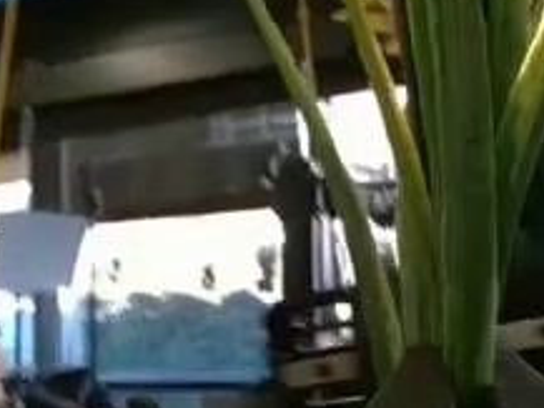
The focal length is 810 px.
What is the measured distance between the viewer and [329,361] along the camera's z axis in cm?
28.2

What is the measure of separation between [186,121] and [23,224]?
81.1 cm

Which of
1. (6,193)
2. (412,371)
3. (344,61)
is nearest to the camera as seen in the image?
(412,371)

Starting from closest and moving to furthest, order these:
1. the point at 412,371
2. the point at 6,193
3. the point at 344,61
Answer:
1. the point at 412,371
2. the point at 344,61
3. the point at 6,193

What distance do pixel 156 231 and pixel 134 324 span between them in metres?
0.421

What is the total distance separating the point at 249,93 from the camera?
141.99 inches

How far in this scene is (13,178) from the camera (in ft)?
13.369

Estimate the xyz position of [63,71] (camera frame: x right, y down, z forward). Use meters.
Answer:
(-0.942, -0.611, 3.978)

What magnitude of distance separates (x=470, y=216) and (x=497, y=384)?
0.87 inches

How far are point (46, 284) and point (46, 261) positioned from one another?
9.6 cm

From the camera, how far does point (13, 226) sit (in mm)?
3567

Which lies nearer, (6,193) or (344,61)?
(344,61)

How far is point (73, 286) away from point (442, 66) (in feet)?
12.151

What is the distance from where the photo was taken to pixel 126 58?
12.582 feet

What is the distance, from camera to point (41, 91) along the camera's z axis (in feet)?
13.204

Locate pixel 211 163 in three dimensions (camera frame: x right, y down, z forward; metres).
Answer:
(-0.247, -0.172, 3.650)

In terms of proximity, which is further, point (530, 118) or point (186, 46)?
point (186, 46)

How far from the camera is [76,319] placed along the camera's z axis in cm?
371.2

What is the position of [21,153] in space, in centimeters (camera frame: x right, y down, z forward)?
(-116.2, -23.1, 407.2)

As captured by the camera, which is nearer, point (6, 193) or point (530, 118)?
point (530, 118)

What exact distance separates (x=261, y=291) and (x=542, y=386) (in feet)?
11.214

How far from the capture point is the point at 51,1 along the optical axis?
159.55 inches

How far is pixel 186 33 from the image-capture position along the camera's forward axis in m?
3.706
